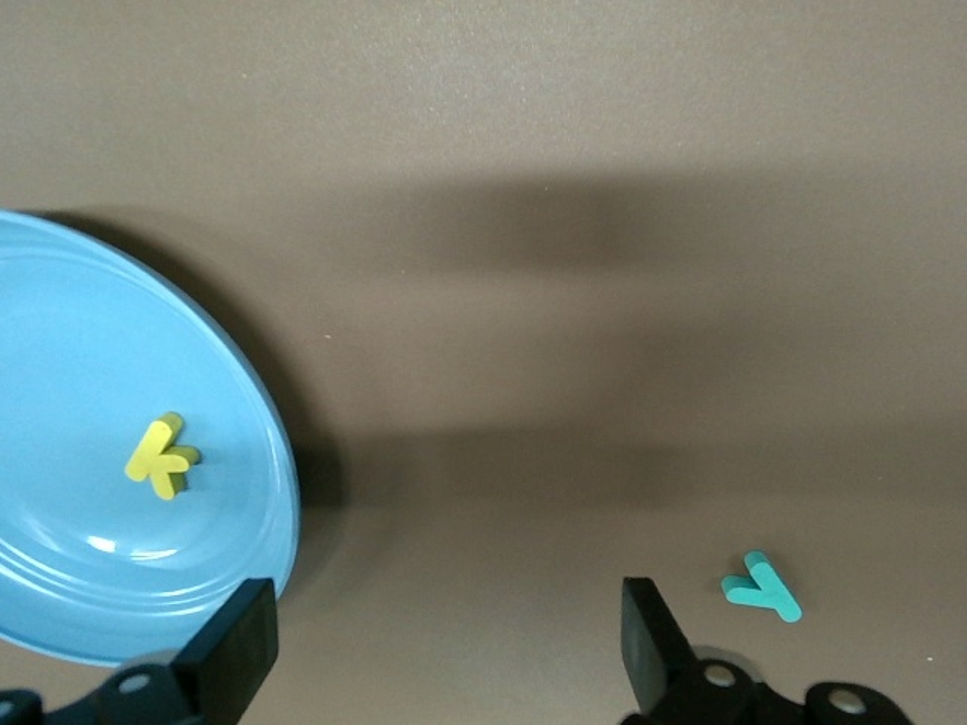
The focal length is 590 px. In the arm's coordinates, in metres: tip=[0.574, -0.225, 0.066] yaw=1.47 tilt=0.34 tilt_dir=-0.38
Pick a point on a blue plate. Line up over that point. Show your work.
Blue plate: pixel (76, 333)
Where the gripper would land: (478, 455)
Gap right in the image ≈ -0.153 m
Gap up in the image ≈ 0.050 m
Image right, in the arm's axes = (cos(yaw), sin(yaw)) = (cos(1.47), sin(1.47)) = (0.101, 0.995)
Image up, in the arm's axes = (-sin(yaw), cos(yaw)) = (-0.995, 0.101)
Move = gap right * image right + gap up * image up = -0.153 * (0.101, 0.995) + 0.050 * (-0.995, 0.101) = (-0.065, -0.147) m
Target = tip + move = (0.574, -0.225) + (-0.065, -0.147) = (0.509, -0.372) m
Length of the move = sqrt((-0.065)^2 + (-0.147)^2) = 0.161 m
Lined up to begin with (within 0.02 m)? 0.161 >= 0.02, so no
